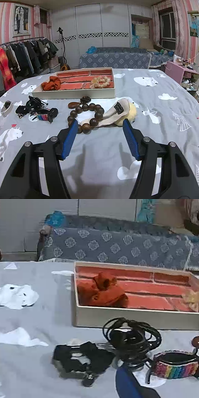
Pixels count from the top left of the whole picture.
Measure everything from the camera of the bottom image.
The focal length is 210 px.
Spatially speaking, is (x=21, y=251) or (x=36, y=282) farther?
(x=21, y=251)

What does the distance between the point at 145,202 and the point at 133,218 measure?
0.368 metres

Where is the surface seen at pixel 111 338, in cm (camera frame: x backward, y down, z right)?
(-24.8, 4.7, 1.6)

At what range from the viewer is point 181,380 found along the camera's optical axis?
0.758 ft

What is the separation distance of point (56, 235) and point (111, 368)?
1.411m

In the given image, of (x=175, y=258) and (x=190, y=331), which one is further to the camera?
(x=175, y=258)

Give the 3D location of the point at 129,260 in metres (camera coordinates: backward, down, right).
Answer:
(-1.693, -0.305, 0.256)

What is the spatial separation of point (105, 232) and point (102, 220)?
1.821 m

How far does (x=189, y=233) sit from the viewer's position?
317.7cm

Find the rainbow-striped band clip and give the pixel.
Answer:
(175,368)

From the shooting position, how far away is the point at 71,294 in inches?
16.28

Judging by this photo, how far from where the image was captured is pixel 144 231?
10.036ft

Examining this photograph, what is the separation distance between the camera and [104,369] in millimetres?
231

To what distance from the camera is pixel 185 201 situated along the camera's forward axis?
335.1cm

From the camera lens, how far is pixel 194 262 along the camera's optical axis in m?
1.813

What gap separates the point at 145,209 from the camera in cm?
347.1

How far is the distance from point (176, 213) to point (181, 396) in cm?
400.6

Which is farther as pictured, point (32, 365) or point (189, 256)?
point (189, 256)

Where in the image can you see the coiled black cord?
(133, 336)
